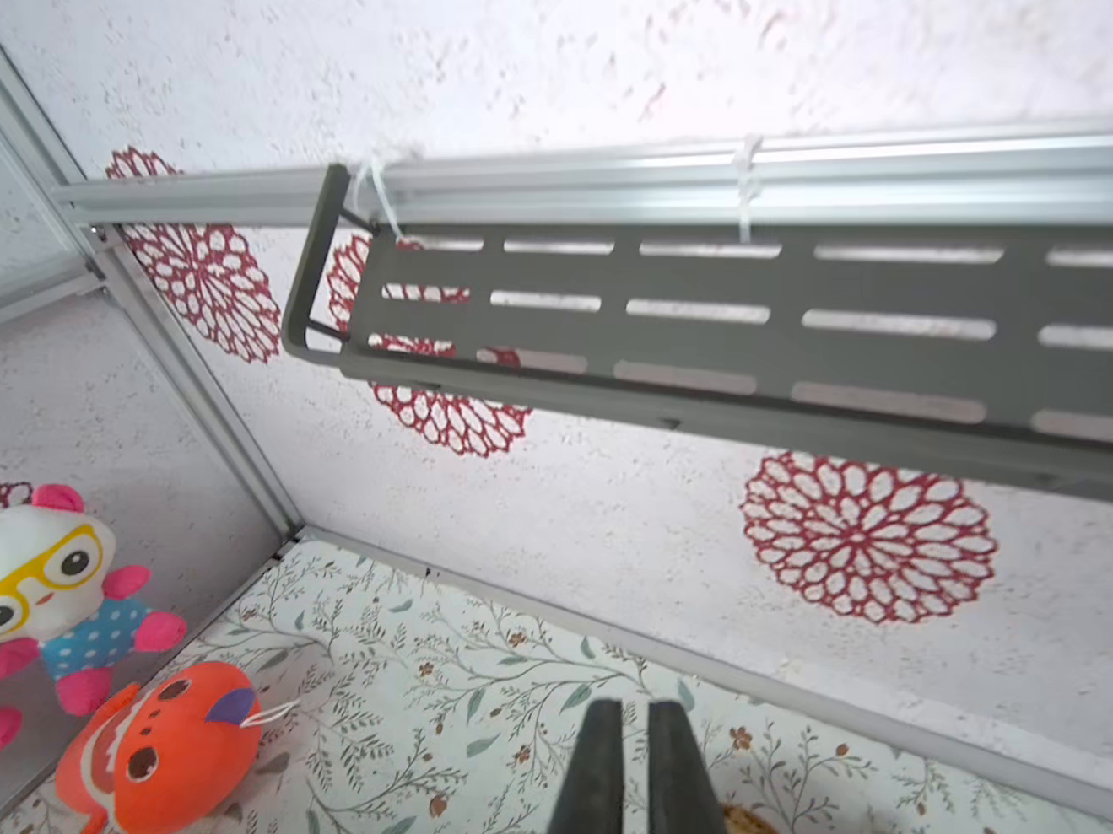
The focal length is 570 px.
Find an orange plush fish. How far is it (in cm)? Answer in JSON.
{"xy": [162, 753], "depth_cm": 44.6}
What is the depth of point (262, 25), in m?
0.365
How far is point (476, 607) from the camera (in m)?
0.621
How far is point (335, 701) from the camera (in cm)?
55.8
